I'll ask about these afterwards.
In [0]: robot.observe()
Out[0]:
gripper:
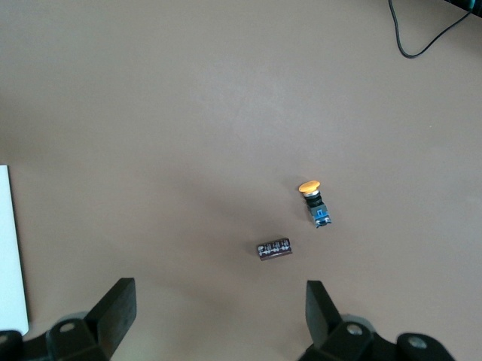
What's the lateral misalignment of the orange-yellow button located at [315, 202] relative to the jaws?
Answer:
14.4 centimetres to the right
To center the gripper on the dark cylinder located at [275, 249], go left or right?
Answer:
right
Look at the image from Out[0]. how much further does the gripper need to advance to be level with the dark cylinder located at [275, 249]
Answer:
~36.7 centimetres
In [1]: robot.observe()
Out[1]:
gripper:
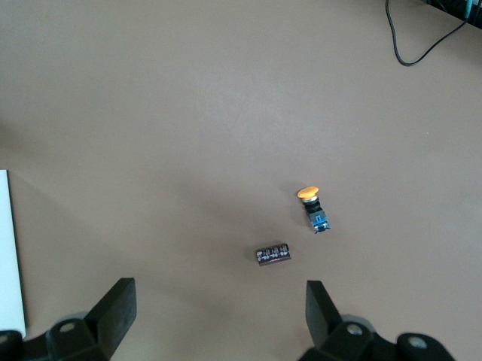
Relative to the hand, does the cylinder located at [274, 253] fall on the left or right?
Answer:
right
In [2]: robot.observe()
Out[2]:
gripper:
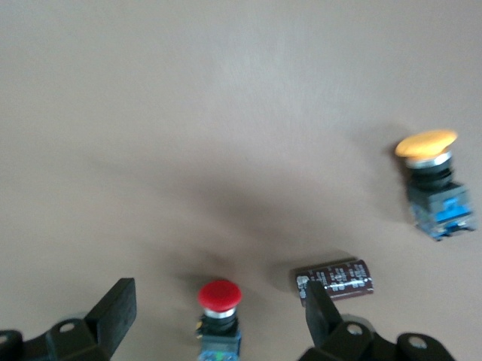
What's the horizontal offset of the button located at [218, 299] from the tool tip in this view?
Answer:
0.9 centimetres to the left
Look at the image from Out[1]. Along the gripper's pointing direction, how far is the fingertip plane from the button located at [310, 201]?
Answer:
~35.7 centimetres
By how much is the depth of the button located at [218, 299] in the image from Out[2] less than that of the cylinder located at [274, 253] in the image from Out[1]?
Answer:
29.2 centimetres
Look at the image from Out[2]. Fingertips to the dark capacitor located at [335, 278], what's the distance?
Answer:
~12.3 centimetres
